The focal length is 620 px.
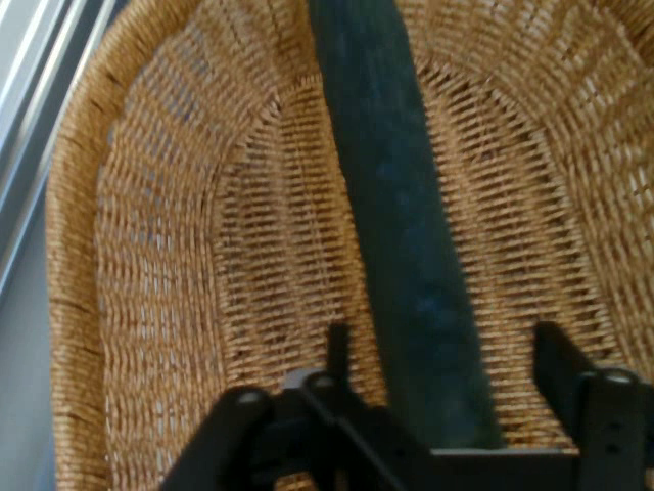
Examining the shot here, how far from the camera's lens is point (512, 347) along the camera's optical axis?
0.899ft

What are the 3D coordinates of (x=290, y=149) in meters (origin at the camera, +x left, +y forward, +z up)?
(0.019, 0.326, 0.050)

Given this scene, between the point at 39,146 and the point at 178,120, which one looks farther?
the point at 39,146

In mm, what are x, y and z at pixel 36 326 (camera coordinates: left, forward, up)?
(153, 328, -43)

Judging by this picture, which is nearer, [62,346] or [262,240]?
[62,346]

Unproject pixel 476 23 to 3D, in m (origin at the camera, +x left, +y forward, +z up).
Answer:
(-0.074, 0.311, 0.111)

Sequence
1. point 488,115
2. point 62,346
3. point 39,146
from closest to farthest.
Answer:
point 62,346 < point 488,115 < point 39,146

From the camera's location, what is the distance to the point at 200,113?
0.326 metres

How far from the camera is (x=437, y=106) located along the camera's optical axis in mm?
316

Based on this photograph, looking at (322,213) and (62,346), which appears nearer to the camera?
(62,346)

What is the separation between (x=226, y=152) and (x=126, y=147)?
50 mm

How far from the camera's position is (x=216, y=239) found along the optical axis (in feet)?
1.044

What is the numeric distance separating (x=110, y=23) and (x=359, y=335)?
25.0cm

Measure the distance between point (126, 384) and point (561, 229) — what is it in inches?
8.29

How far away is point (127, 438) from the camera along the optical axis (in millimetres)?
272

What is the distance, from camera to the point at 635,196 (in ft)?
0.873

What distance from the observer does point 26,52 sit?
0.388 metres

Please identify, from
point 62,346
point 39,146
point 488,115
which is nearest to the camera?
point 62,346

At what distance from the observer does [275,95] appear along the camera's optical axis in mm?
333

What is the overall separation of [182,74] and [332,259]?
0.403 ft

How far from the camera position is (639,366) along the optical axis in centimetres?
25.8

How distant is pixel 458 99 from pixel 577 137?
0.200ft
